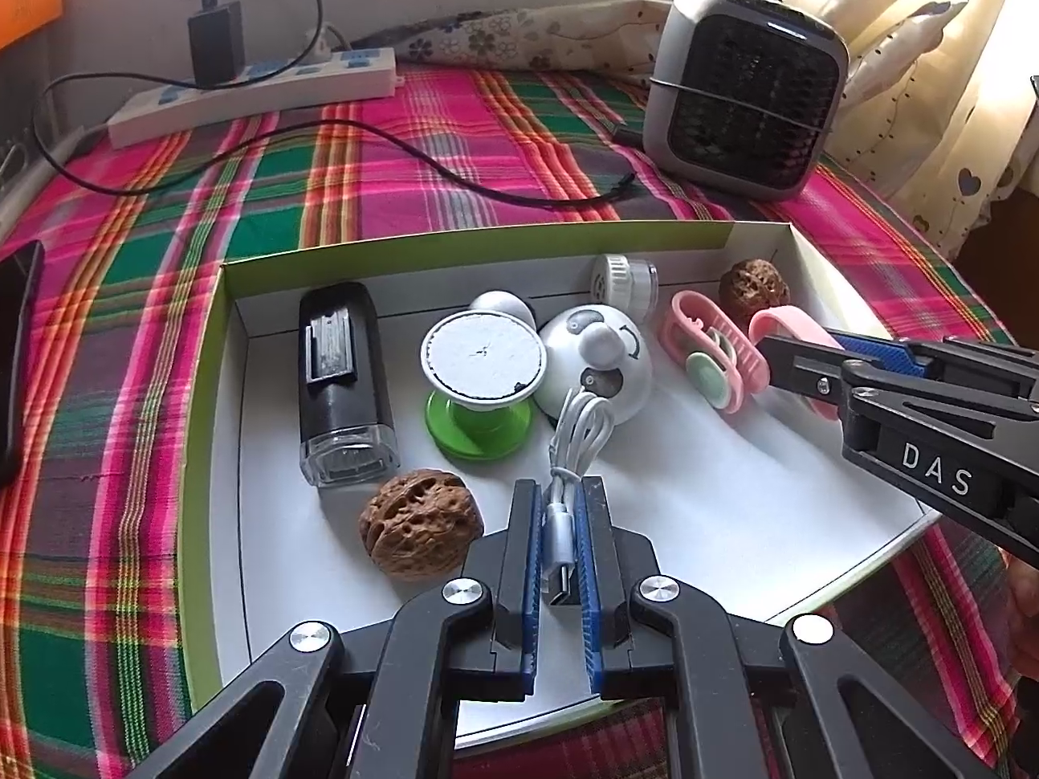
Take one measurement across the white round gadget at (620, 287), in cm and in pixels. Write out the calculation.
Actual span ≈ 2.5 cm
Edges: (590, 281), (657, 295)
Span in pixels = √((657 − 590)² + (295 − 281)²) = 68 px
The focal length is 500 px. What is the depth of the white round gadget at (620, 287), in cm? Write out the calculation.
Distance = focal length × actual span ÷ span in pixels = 500 × 2.5 ÷ 68 = 18.4 cm
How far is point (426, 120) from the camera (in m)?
0.30
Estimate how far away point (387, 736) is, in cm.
4.6
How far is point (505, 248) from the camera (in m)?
0.17
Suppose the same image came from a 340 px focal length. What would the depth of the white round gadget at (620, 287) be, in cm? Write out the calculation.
Distance = focal length × actual span ÷ span in pixels = 340 × 2.5 ÷ 68 = 12.5 cm
